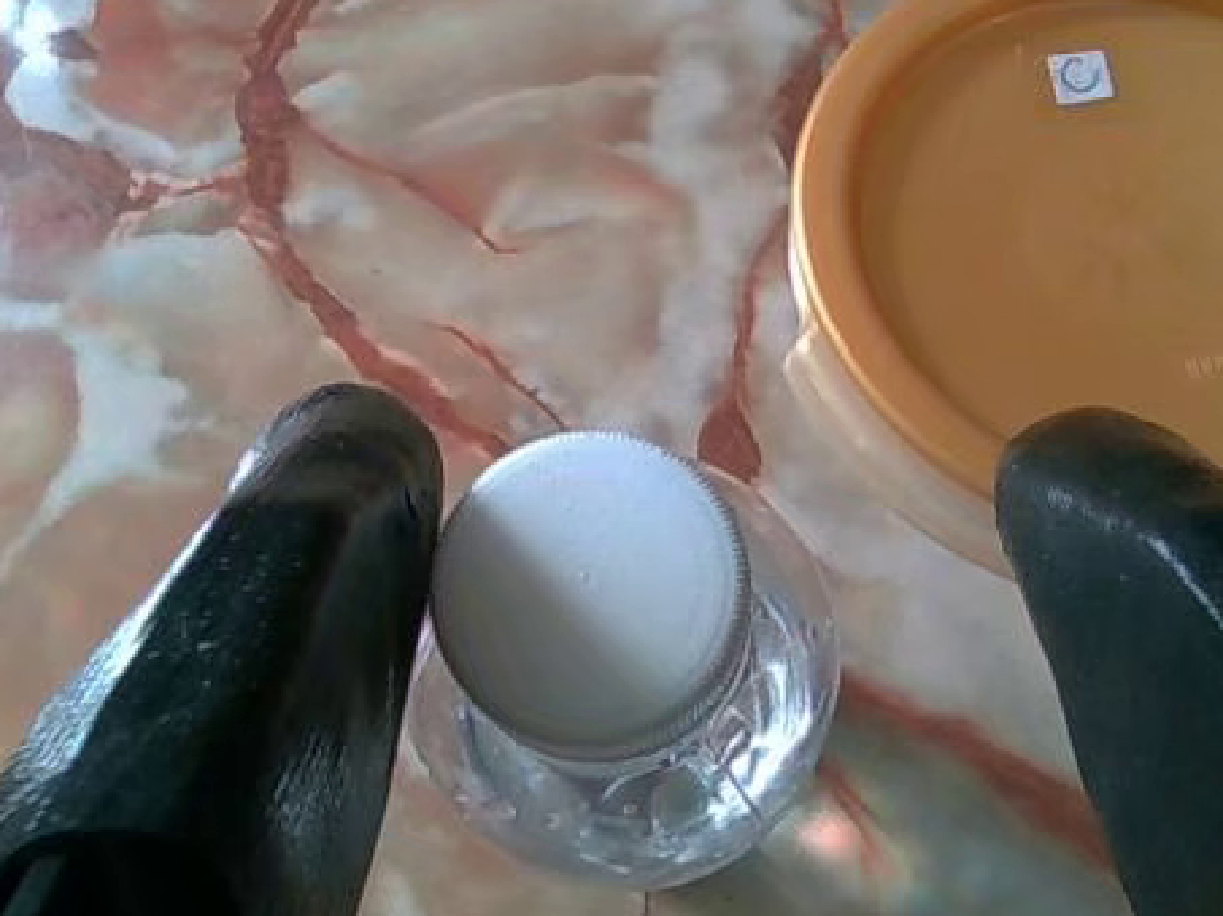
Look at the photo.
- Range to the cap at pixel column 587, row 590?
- The distance from the camera to the cap at pixel column 587, row 590 is 0.093 m.
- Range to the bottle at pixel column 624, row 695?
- The distance from the camera to the bottle at pixel column 624, row 695 is 0.089 m.
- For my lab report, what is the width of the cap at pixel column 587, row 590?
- The real width of the cap at pixel column 587, row 590 is roughly 0.027 m.
